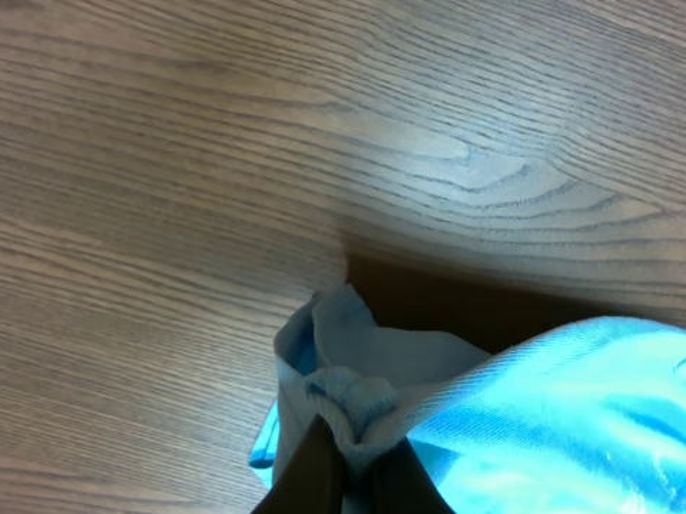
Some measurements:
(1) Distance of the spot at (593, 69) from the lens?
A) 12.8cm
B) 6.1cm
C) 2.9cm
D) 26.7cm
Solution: D)
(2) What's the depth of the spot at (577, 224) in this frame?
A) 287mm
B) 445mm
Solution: A)
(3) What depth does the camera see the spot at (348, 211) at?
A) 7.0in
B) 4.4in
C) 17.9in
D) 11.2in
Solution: D)
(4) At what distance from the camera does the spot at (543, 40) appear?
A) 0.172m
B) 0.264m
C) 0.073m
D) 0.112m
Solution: B)
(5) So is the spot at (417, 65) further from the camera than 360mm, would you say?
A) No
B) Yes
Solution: A)
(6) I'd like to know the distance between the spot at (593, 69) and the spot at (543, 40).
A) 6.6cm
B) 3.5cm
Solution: B)
